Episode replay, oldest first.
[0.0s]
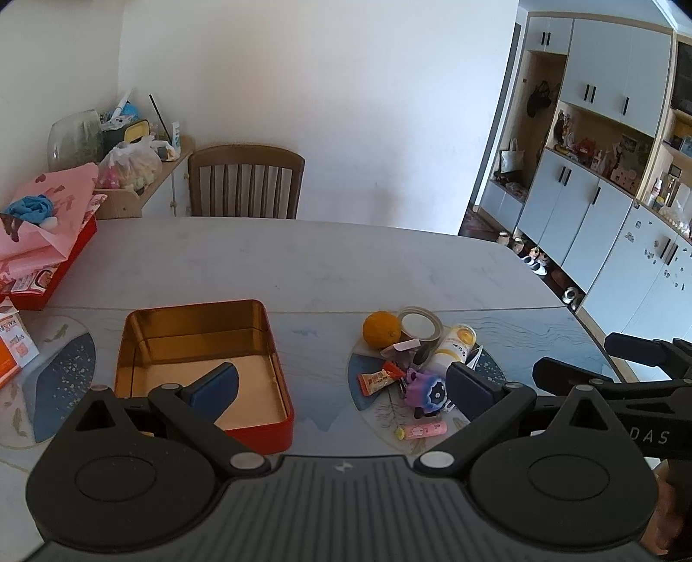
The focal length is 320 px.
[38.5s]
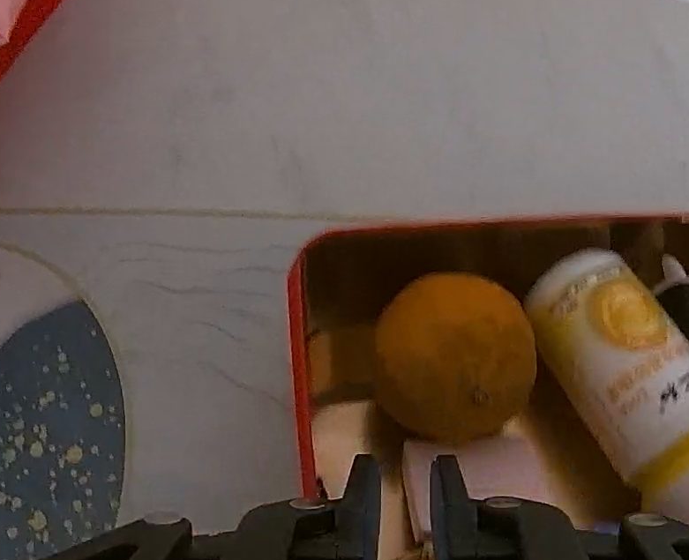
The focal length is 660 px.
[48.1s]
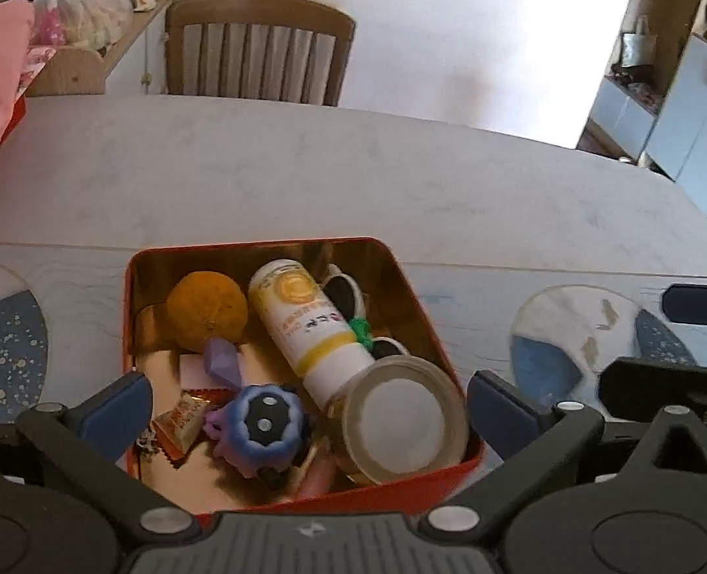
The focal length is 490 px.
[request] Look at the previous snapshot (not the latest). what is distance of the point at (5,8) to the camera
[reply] 211 mm.
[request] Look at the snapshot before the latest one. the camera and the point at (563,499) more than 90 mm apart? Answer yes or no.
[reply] Yes.
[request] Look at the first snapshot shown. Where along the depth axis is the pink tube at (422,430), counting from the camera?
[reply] 340 mm.
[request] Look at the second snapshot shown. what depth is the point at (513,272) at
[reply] 226 mm.
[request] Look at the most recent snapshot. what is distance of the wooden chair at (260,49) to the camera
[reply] 1091 mm.
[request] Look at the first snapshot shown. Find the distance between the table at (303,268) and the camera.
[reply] 581 mm.
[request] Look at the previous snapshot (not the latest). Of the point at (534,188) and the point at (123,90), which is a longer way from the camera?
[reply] The point at (123,90).
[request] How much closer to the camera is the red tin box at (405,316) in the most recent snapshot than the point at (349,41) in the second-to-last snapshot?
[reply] 72 mm.
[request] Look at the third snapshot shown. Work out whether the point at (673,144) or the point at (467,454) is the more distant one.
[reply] The point at (673,144).
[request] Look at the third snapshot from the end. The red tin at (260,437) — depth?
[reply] 274 mm.
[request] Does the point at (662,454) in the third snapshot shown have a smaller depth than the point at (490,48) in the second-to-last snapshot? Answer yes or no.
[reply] Yes.
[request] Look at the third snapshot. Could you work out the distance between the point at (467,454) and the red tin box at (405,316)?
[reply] 107 mm.
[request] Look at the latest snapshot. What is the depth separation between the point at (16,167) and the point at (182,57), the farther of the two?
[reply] 604 mm.
